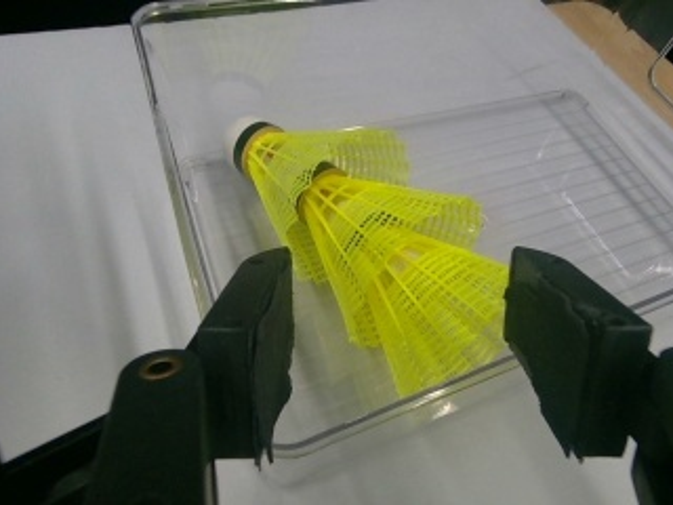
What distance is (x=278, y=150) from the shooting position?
179mm

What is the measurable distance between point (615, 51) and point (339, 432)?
340 millimetres

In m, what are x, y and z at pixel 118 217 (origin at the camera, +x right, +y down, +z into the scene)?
(-0.095, -0.015, 0.206)

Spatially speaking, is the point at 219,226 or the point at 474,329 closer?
the point at 474,329

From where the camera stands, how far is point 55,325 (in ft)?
0.58

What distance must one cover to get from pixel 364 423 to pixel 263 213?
0.10m

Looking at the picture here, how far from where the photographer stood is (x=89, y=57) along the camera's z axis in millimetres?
257

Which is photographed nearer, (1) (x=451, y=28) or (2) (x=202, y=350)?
(2) (x=202, y=350)

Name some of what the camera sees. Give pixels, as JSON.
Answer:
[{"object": "clear plastic tray", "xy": [169, 158]}]

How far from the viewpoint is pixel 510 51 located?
0.31 m

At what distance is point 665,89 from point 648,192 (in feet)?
0.38

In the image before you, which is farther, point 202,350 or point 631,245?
point 631,245

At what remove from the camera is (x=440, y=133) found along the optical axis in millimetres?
258

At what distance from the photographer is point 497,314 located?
0.368 ft

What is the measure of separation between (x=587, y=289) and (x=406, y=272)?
0.07 m

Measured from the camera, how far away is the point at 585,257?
220mm

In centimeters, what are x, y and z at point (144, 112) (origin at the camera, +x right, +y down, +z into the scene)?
(-9.9, -7.2, 24.0)

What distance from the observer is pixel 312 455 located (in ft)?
0.53
